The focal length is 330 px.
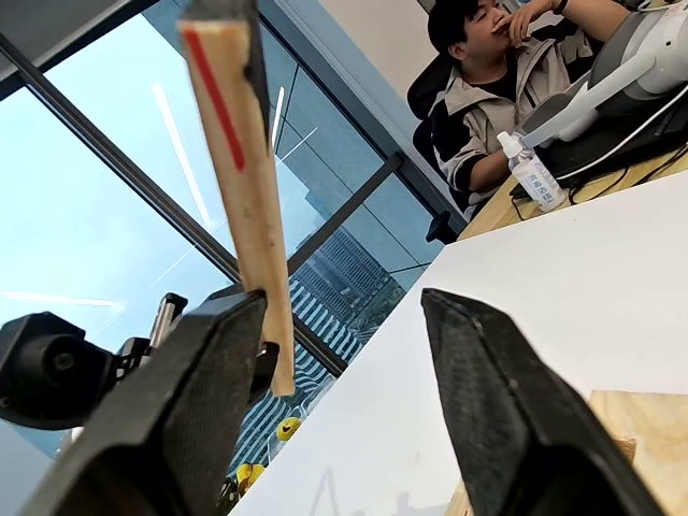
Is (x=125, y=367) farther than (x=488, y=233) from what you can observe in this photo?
No

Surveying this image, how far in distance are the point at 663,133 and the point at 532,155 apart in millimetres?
149

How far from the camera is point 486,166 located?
938 mm

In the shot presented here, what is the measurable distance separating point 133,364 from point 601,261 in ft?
1.374

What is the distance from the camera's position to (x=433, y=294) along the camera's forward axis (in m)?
0.093

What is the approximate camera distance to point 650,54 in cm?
41.0

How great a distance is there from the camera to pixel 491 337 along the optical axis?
0.065m

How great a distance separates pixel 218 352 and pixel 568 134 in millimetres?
714

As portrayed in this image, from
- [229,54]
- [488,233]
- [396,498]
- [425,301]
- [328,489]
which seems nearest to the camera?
[229,54]

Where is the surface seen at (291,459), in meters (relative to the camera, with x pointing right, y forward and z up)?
(-0.081, 0.509, -0.283)

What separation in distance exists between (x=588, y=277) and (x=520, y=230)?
0.206 meters

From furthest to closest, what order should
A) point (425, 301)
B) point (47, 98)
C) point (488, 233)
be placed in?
1. point (47, 98)
2. point (488, 233)
3. point (425, 301)

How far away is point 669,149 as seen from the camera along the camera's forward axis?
15.76 inches

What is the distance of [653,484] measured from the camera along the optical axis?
0.157 metres

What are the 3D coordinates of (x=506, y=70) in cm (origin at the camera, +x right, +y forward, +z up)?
(50.3, 101.0, 64.1)

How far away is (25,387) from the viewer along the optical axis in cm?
13.7

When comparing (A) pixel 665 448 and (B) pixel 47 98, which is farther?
(B) pixel 47 98

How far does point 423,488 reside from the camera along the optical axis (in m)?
0.290

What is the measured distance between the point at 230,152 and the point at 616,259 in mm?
388

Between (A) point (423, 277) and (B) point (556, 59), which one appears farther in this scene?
(B) point (556, 59)

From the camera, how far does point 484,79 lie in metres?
1.029

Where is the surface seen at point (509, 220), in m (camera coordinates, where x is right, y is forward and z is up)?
(0.309, 0.613, 0.107)
